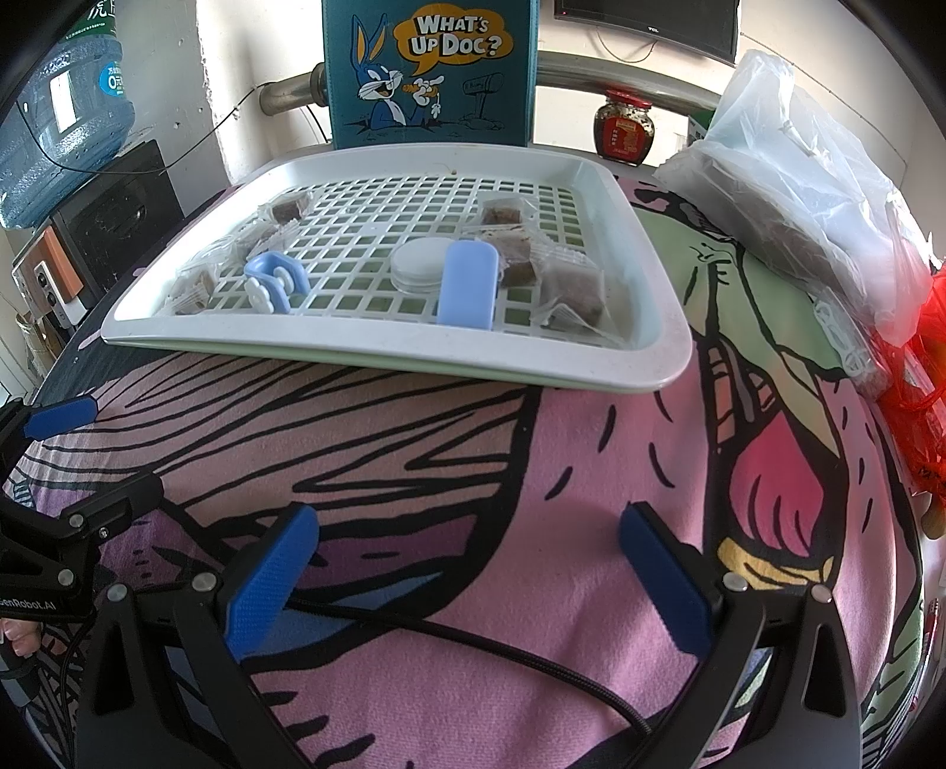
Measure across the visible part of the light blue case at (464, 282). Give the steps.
True size ≈ 2.0 cm
Edge pixels: (442, 280), (497, 287)
Size in pixels = √((497 - 442)² + (287 - 280)²) = 55 px
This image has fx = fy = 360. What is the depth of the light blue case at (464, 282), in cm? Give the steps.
Depth = focal length · true size / size in pixels = 360 · 2.0 / 55 = 13.1 cm
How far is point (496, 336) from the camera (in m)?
0.111
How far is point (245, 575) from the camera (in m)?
0.064
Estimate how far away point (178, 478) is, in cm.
11.8
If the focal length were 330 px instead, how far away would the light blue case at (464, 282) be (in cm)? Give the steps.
Depth = focal length · true size / size in pixels = 330 · 2.0 / 55 = 12.0 cm
